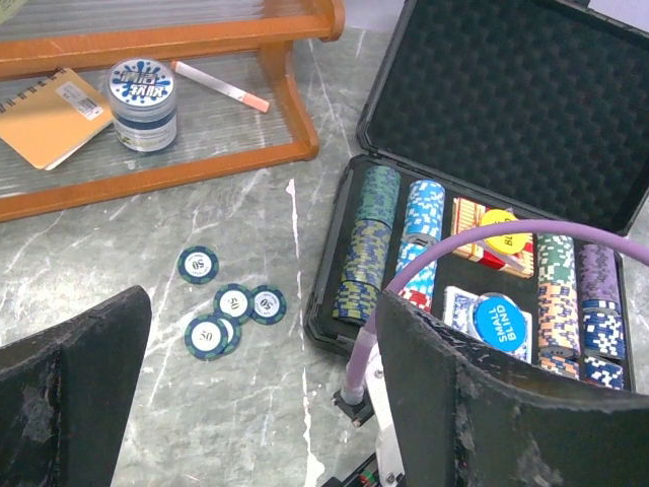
Input: the depth at the small blind button located at (500, 322)?
Output: 40 centimeters
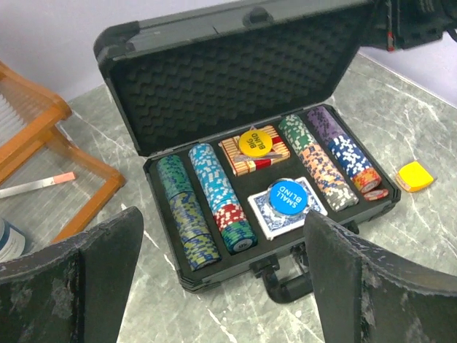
Input: the depth at the open case located at (233, 80)?
Output: 40 centimeters
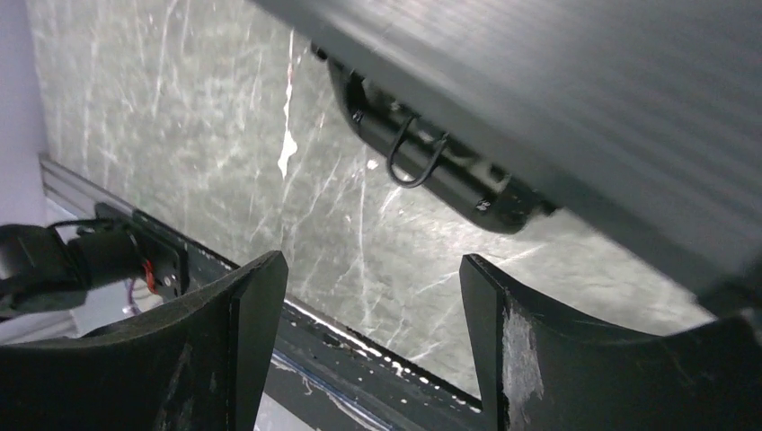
Input: the depth at the handle located at (431, 171)?
Output: 22 centimeters
